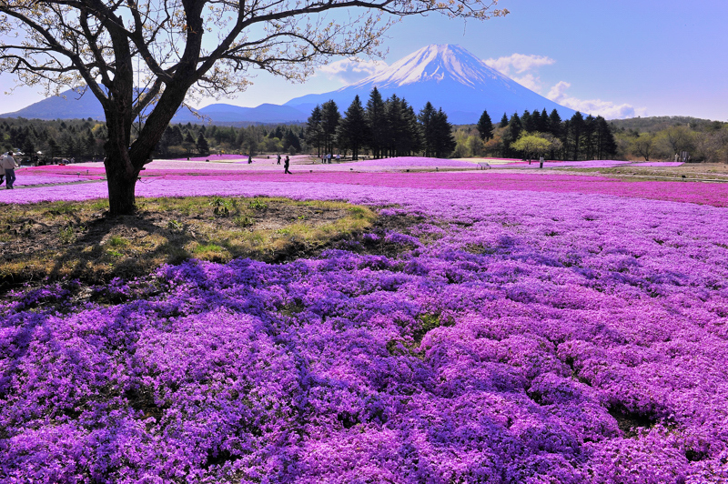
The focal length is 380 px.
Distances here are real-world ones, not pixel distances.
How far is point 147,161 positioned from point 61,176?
108 ft

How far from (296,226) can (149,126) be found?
496cm

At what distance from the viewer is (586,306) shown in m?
6.62

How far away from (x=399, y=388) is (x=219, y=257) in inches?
210

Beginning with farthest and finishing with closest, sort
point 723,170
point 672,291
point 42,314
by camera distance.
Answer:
point 723,170 → point 672,291 → point 42,314

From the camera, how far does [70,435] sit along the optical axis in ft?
11.2

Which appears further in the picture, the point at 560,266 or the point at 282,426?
the point at 560,266

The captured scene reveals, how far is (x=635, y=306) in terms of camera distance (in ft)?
21.8

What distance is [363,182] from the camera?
28.9 meters

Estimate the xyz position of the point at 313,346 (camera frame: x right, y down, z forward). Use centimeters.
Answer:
(-68, 141, 514)

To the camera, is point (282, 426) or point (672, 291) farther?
point (672, 291)

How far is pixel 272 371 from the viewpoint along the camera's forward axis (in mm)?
4477

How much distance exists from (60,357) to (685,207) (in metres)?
22.0

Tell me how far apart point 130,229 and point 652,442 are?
11.0 meters

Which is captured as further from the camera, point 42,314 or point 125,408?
point 42,314

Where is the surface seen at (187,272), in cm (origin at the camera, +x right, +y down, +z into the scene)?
(-334, 57, 715)

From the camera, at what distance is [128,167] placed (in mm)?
10766

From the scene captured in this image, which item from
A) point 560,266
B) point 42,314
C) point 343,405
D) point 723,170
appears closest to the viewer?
point 343,405

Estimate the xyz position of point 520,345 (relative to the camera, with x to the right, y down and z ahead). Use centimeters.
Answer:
(215, 141, 520)

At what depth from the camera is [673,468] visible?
3.33 metres

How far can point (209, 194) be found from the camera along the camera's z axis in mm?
19312

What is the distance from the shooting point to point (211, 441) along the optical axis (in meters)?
3.47

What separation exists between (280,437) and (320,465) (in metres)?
0.52
